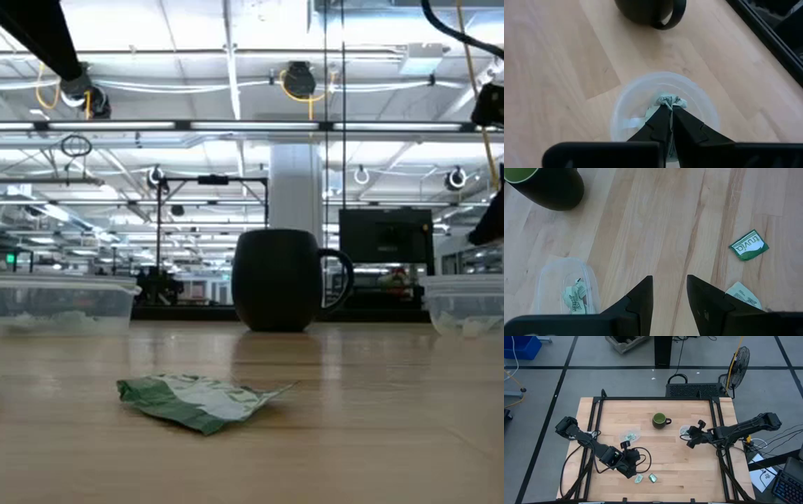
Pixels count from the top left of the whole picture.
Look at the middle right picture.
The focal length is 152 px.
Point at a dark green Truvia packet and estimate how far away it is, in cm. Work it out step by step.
Position in the image: (749, 244)
Endpoints: (736, 255), (762, 238)
Size in the image = √((762 − 736)² + (255 − 238)²) = 31 px
Actual size ≈ 5.2 cm
Distance = focal length × actual size / size in the image = 152 × 5.2 / 31 = 25.5 cm
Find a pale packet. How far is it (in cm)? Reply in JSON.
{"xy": [743, 294], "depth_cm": 23.4}
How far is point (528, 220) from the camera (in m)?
0.348
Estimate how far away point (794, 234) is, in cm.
24.1
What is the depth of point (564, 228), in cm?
32.4
